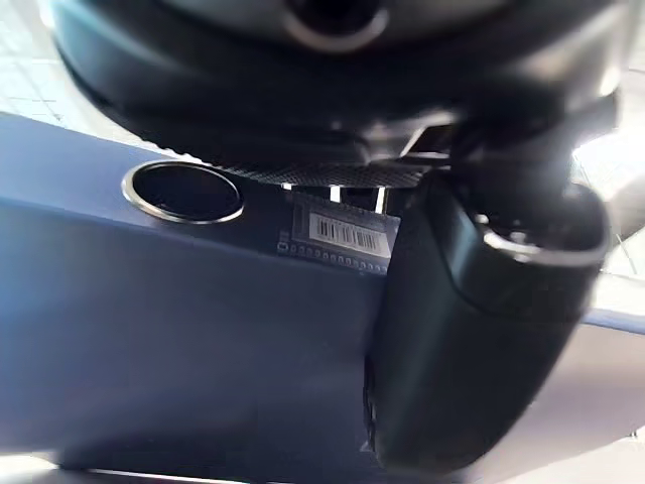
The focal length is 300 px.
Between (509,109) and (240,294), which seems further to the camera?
(240,294)

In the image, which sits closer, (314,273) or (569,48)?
(569,48)

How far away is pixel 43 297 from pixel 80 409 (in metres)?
0.038

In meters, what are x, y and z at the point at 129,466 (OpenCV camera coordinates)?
(-0.074, 0.075, 0.107)

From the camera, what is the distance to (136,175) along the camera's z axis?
0.068m

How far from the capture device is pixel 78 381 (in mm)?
83

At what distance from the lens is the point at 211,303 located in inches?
2.80

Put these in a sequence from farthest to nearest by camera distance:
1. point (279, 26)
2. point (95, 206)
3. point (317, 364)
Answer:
1. point (317, 364)
2. point (95, 206)
3. point (279, 26)

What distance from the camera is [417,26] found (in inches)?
1.52

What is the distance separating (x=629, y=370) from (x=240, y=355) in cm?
14.4

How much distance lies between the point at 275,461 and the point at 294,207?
9.6cm

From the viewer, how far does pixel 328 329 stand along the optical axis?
0.252 feet

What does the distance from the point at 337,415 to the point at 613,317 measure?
0.100 metres

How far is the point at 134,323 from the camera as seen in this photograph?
7.6 centimetres

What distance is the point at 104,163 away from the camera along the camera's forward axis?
0.070 m

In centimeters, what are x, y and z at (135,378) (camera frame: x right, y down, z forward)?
(-5.5, 3.3, 8.2)

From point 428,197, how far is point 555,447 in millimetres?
150

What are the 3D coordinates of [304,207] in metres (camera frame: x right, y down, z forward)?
(-0.009, -0.014, 0.084)

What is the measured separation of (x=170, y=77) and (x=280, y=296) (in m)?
0.047

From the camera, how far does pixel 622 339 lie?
0.102 meters

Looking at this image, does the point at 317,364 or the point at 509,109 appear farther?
the point at 317,364

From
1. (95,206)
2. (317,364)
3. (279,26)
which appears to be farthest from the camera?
(317,364)

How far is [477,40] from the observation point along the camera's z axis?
0.039m
